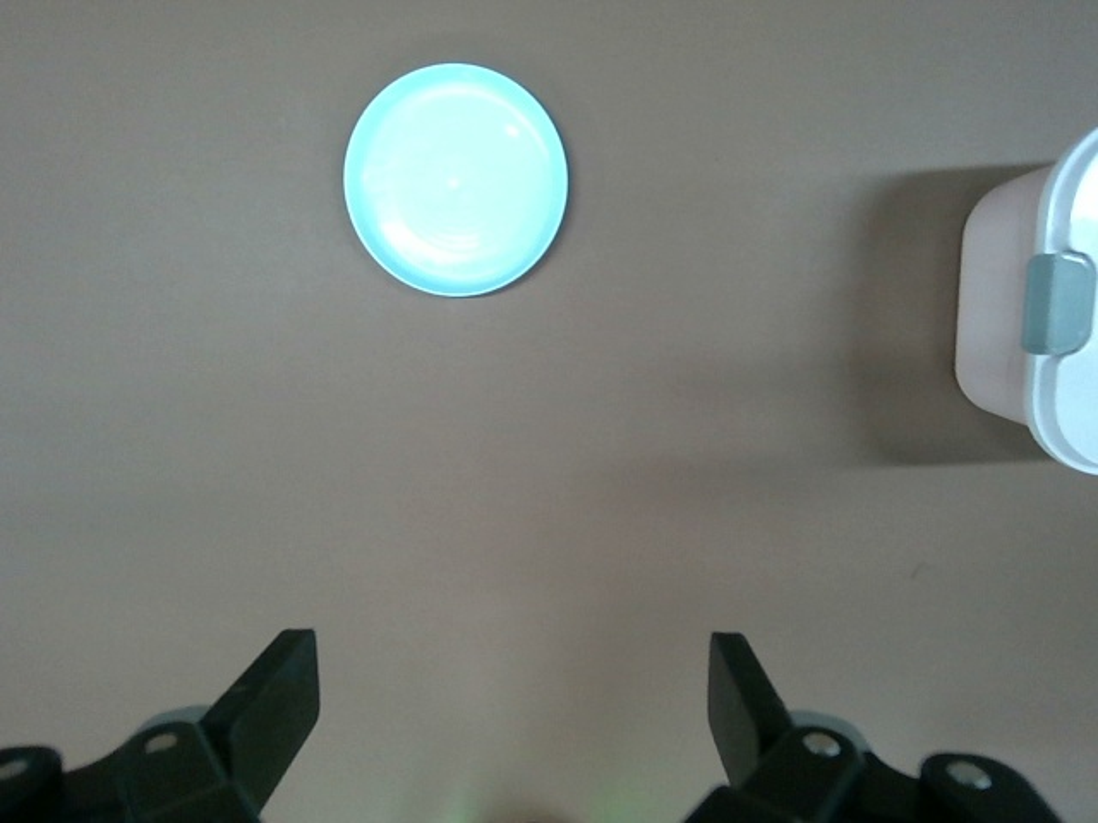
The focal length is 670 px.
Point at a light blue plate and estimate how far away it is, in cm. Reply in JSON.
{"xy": [455, 172], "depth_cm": 55.6}
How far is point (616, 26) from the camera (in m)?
0.542
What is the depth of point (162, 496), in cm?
61.7
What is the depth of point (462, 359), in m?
0.591
